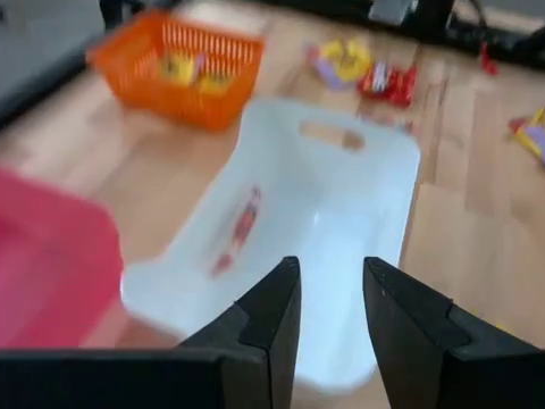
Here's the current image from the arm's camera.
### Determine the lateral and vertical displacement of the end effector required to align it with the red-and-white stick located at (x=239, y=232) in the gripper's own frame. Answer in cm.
Move the gripper 5.9 cm left and 6.3 cm down.

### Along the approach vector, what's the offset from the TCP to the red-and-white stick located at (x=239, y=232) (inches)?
6.8 in.

